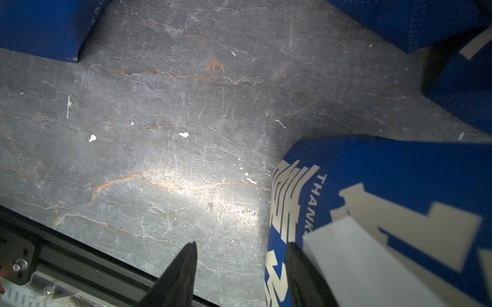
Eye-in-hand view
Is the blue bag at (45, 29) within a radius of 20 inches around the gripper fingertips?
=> Yes
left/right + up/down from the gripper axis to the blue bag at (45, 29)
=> Left 6.7 inches / up 4.4 inches
